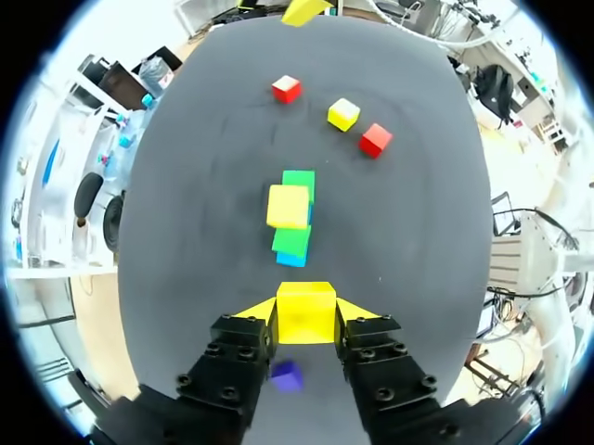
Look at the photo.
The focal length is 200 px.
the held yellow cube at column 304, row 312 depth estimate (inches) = 3.7
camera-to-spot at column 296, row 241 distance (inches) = 7.0
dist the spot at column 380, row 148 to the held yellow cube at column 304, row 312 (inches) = 8.1
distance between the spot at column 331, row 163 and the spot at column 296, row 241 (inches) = 4.9
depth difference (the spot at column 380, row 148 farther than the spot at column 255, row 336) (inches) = 5.9
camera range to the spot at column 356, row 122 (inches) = 9.8
